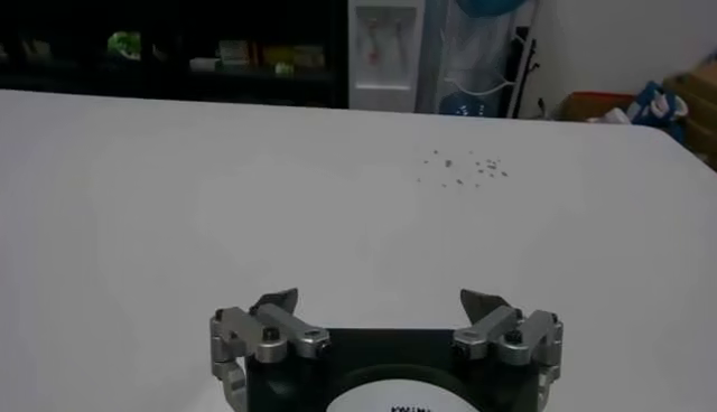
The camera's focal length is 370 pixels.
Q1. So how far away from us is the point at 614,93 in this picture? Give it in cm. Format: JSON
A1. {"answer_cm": 191.1}

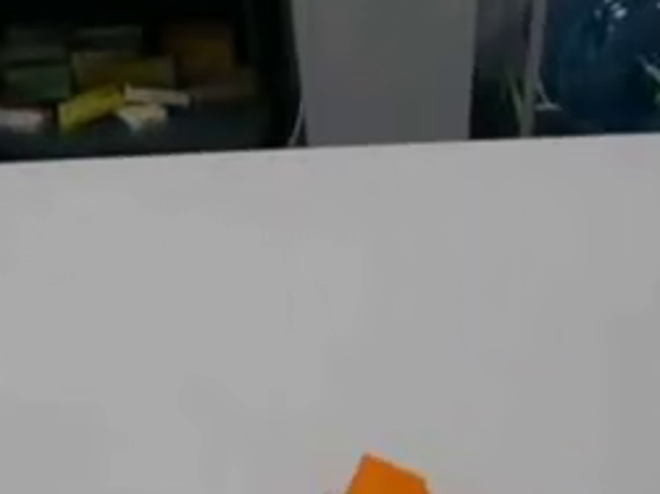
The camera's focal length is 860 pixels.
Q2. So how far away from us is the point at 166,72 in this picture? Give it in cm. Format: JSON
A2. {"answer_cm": 176.4}

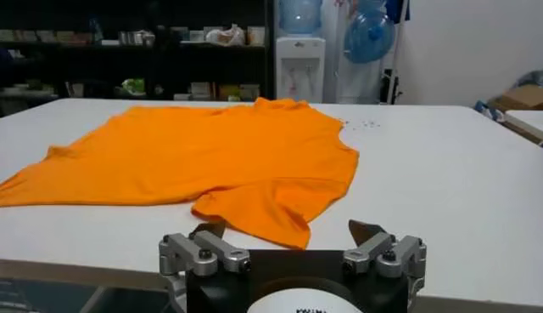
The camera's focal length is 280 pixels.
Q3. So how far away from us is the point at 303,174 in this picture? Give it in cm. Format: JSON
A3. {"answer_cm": 42.4}

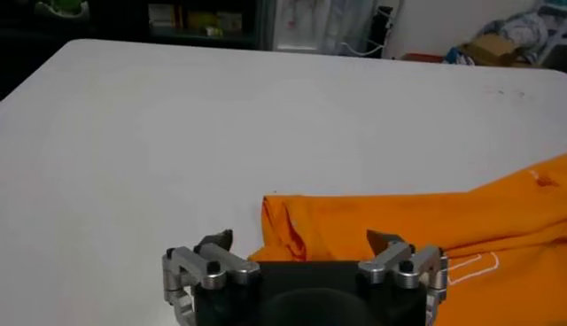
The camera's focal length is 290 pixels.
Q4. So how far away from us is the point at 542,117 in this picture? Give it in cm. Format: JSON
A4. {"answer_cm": 54.7}

